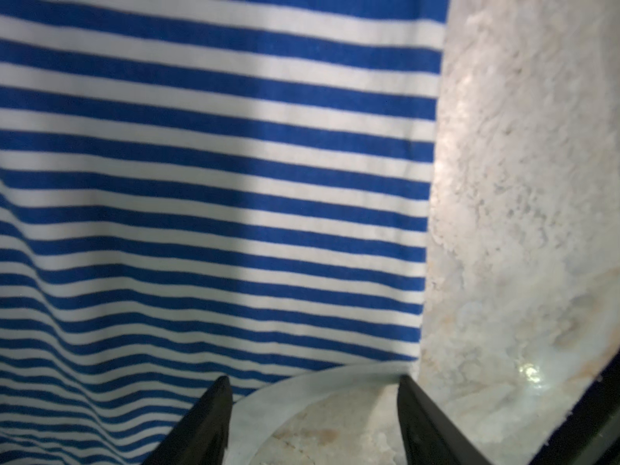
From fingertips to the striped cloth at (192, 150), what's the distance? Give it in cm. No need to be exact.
It measures 8 cm.

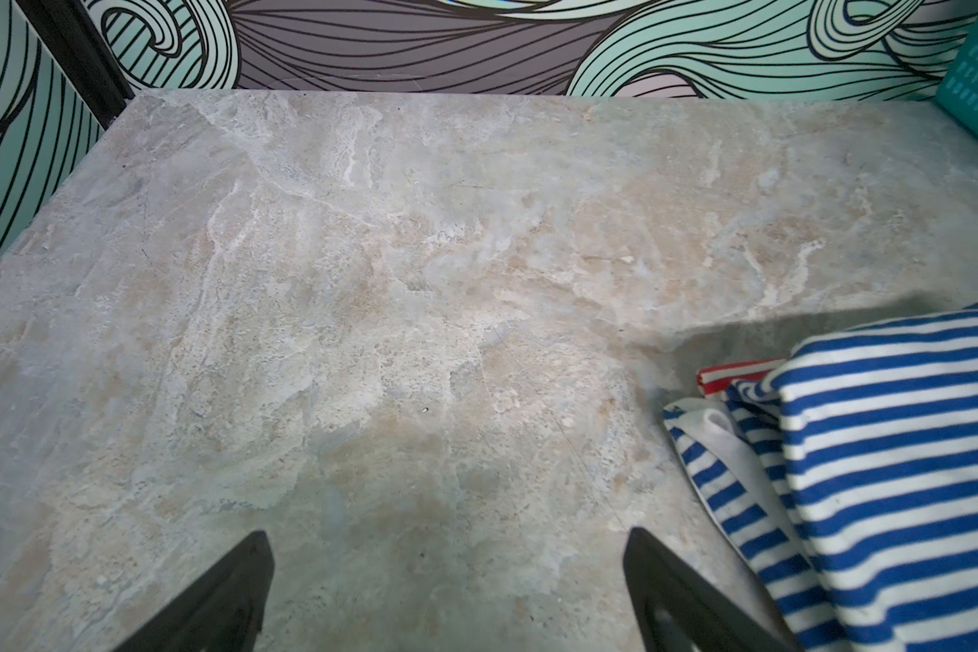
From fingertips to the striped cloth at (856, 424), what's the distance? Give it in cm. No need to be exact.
It measures 16 cm.

